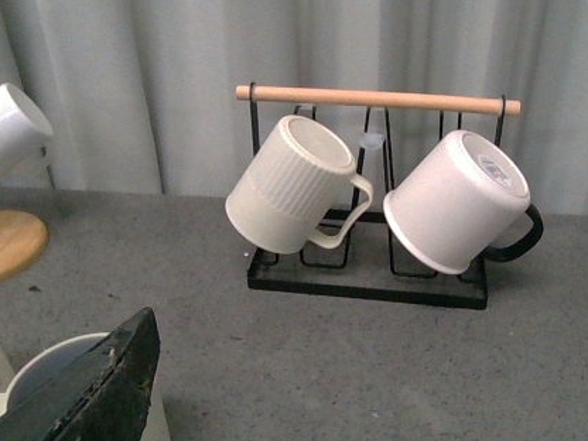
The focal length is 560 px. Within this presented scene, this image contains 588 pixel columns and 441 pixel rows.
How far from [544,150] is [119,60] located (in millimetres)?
487

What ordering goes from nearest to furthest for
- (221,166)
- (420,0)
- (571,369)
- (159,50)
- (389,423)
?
(389,423) → (571,369) → (420,0) → (159,50) → (221,166)

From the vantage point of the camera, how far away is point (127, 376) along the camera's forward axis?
3.46 inches

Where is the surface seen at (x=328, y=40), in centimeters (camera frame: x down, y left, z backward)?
(-19.2, -3.7, -59.1)

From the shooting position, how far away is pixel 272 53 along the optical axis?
595 mm

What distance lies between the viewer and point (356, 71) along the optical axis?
1.933ft

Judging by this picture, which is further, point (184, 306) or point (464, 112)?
point (184, 306)

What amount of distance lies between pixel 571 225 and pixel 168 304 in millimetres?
449

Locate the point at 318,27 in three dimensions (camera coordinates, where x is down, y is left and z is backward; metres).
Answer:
(-0.206, -0.027, -0.592)

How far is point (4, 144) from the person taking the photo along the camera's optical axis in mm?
530

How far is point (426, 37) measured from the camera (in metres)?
0.600

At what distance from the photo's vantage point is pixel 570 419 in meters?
0.407

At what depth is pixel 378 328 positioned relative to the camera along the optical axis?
495 mm

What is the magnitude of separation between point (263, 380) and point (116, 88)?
0.367m

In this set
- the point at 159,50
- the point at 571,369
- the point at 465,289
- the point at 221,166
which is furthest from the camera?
the point at 221,166

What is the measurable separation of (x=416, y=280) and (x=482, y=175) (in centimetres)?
15.8

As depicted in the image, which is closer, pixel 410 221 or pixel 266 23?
pixel 410 221

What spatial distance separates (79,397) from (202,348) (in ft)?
1.374

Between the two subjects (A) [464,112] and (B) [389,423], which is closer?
(B) [389,423]

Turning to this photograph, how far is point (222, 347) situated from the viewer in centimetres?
48.5

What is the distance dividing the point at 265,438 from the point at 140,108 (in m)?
0.404

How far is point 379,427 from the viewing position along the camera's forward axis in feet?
1.347

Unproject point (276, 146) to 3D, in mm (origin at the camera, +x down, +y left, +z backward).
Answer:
(-60, 14, -457)
